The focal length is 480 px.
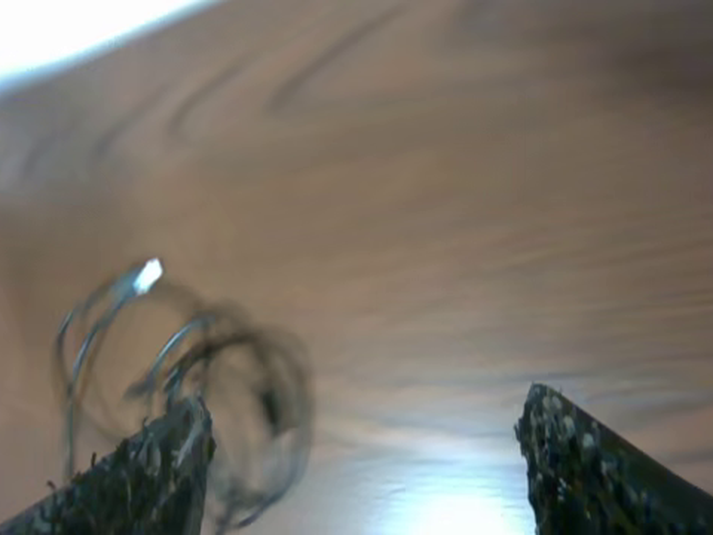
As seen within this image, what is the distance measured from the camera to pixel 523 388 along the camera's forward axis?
0.268 m

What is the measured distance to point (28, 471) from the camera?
1.493 ft

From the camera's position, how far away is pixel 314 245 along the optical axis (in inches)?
13.02

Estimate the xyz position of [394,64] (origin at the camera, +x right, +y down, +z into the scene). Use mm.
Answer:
(25, -132, 312)

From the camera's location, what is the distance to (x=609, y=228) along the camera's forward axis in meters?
0.253

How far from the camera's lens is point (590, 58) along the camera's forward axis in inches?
10.29

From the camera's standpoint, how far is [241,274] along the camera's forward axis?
0.356 m

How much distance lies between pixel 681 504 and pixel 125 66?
487 mm

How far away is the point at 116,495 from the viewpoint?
0.061 m

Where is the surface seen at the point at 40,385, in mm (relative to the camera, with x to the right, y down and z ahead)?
(-300, 112, 453)

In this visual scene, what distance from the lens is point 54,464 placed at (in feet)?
1.445

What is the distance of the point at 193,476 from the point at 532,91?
0.873 ft

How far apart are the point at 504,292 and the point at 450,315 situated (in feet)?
0.112

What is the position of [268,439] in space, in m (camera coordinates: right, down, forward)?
(-0.062, 0.121, 0.339)

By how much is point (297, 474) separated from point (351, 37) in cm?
30.0

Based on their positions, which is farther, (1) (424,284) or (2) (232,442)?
(2) (232,442)

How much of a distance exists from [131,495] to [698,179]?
10.81 inches

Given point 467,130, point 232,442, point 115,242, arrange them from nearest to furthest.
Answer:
point 467,130, point 232,442, point 115,242

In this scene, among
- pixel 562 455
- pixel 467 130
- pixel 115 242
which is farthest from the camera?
pixel 115 242

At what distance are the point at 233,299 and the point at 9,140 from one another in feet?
1.127

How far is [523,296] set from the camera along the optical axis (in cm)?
27.1

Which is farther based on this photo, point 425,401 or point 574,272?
point 425,401

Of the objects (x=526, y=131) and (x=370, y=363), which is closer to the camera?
(x=526, y=131)
